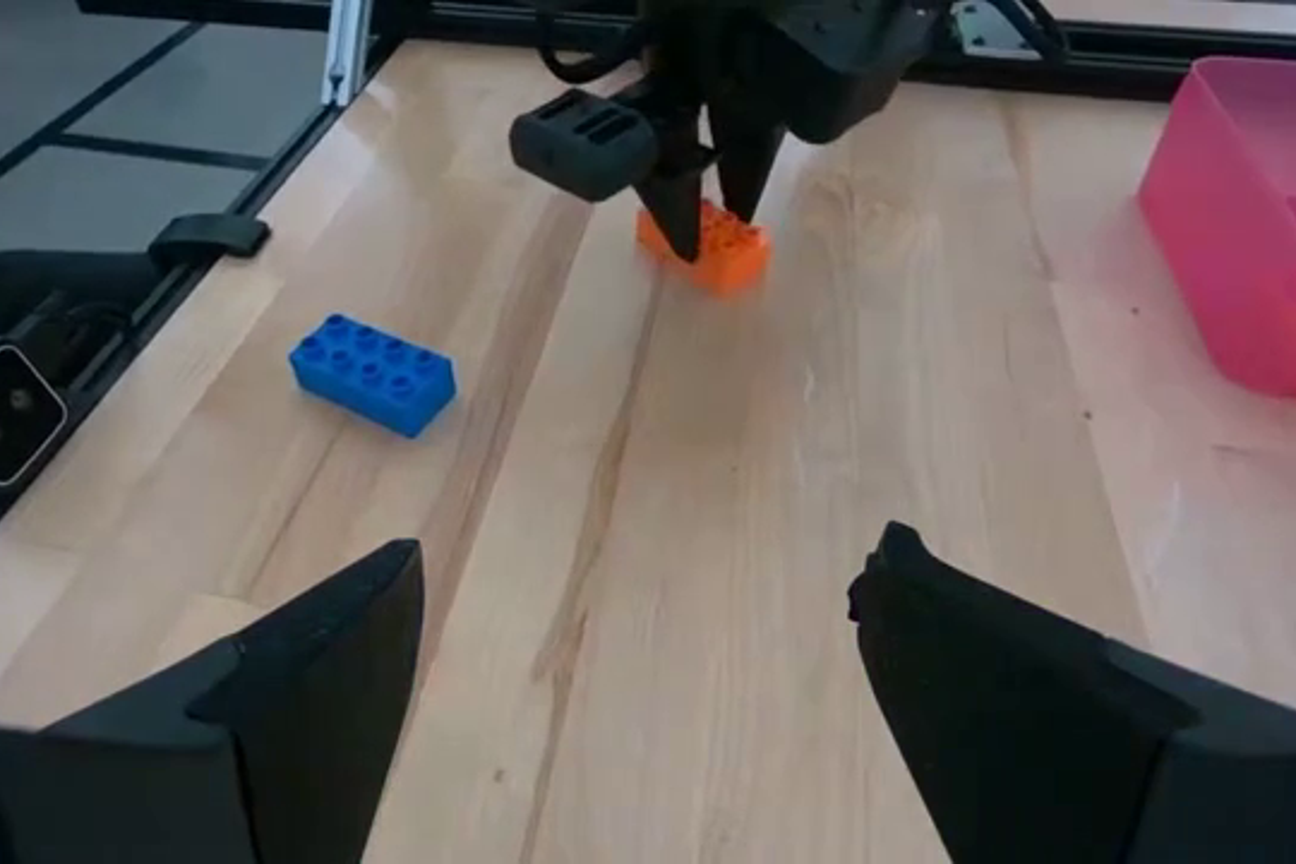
estimated width of the blue brick at (358, 368): 0.036 metres
length (the blue brick at (358, 368)): 0.065 metres
the orange brick at (728, 267) depth estimate: 0.364 metres
